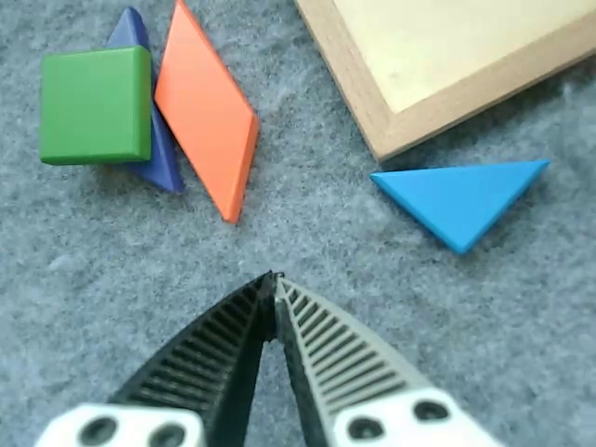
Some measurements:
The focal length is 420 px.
**Question:** Distance from camera to the light blue triangle at pixel x=461, y=190: does it exceed 0.05 m?
**Answer:** Yes.

**Question:** What distance separates the green square at pixel x=93, y=103 from the camera (m)? Leave out the unit.
**Answer:** 0.128

**Question:** how far away is the orange parallelogram at pixel x=206, y=107 from the camera in this shot
[m] Leave out the unit.
**Answer:** 0.129

**Question:** which is nearer, the surface at x=578, y=378 or the surface at x=55, y=391
**Answer:** surface at x=578, y=378

**Question:** the depth at the surface at x=492, y=378 (m)? Leave out the unit.
**Answer:** 0.117

**Question:** Tell me how far it is between the light blue triangle at pixel x=461, y=190 and the green square at pixel x=93, y=103. [m] Leave out the unit.
**Answer:** 0.110

